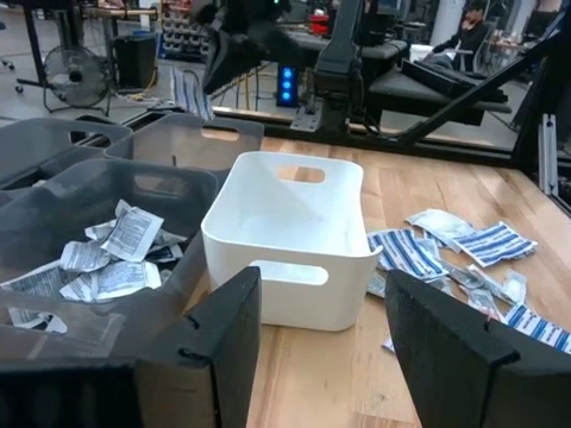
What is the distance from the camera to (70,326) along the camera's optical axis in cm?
24.2

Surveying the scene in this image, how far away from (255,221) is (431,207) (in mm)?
263

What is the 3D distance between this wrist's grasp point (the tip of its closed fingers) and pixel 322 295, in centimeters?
19.5

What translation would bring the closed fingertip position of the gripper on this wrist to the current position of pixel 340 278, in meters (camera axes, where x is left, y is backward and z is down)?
(-0.029, -0.178, 0.029)

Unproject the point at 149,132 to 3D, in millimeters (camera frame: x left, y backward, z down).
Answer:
(183, -520, -109)

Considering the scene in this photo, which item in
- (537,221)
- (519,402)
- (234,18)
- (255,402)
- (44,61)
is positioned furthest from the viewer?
(44,61)

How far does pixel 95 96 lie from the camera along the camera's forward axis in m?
3.465

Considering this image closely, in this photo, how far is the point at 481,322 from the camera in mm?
72

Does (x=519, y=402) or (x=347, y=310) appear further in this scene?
(x=347, y=310)

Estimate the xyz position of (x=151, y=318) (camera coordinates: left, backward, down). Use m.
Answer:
(0.094, -0.272, 0.074)

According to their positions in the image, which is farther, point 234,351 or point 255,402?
point 255,402

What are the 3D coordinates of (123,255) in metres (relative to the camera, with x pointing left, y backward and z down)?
(0.135, -0.322, 0.034)

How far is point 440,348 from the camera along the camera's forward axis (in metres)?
0.074

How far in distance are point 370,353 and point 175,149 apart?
1.368ft

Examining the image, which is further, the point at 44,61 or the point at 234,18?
the point at 44,61

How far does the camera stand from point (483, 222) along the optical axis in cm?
51.6

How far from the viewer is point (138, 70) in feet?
11.641

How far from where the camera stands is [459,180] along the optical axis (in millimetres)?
633

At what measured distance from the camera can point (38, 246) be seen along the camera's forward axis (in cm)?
33.3

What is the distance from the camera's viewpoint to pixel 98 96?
3.470 m

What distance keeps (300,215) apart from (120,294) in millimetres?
236

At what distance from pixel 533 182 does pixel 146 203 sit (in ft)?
1.996

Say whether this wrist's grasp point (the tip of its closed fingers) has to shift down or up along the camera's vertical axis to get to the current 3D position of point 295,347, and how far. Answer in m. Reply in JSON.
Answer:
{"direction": "down", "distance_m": 0.086}

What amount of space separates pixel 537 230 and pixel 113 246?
514 mm

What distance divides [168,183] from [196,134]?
0.528 ft

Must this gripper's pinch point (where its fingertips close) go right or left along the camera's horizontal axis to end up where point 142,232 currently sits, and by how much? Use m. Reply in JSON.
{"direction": "left", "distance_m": 0.138}

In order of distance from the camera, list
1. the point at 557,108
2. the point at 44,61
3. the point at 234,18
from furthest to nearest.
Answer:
the point at 44,61
the point at 557,108
the point at 234,18
